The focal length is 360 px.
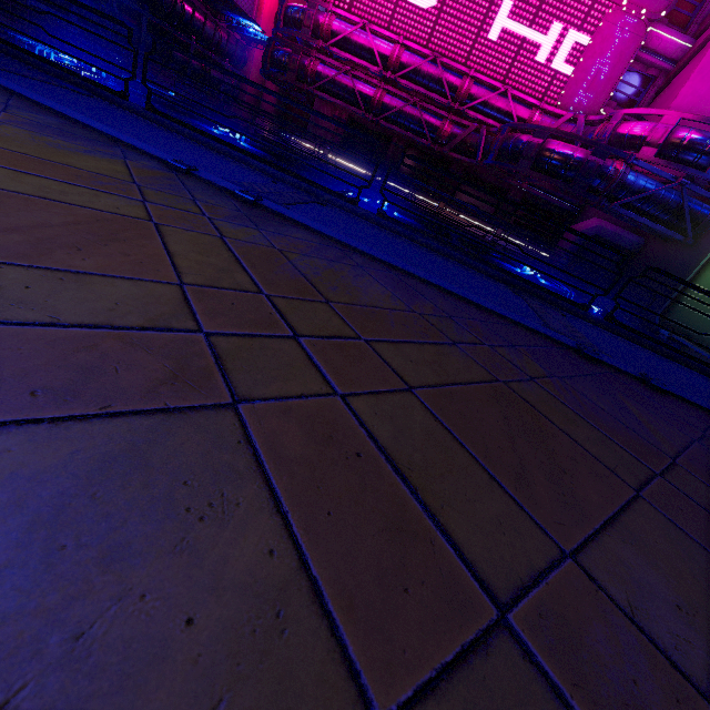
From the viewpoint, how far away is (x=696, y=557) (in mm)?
1497

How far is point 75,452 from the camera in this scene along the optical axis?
86cm

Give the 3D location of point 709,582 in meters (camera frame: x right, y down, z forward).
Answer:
(1.38, 0.89, 1.39)

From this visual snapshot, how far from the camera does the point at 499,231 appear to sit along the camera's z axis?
1112 inches

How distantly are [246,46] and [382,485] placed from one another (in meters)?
43.6

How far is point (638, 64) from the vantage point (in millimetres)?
23734

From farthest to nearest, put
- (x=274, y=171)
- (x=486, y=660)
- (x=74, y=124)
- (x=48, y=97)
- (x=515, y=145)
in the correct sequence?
(x=515, y=145) → (x=274, y=171) → (x=48, y=97) → (x=74, y=124) → (x=486, y=660)

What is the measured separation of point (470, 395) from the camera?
1.97 meters

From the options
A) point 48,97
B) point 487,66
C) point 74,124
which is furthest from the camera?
point 487,66

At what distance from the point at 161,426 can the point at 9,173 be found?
7.29 ft

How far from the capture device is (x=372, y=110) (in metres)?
24.8

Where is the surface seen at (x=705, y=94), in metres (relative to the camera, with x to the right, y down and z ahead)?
(19.93, -14.82, 20.22)

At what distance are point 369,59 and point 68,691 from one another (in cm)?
3123

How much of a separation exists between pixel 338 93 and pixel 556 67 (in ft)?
47.0

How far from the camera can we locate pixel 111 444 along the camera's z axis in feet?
2.99

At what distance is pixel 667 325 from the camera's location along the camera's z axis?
1576 cm

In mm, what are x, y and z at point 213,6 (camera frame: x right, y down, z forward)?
(-10334, -25492, 25938)

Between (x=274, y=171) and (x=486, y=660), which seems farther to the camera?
(x=274, y=171)

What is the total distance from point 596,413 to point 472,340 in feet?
3.27

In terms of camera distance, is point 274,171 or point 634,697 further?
point 274,171

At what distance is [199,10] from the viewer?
27.2 meters

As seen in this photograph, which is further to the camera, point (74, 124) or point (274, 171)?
point (274, 171)

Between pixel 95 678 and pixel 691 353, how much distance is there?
66.5ft
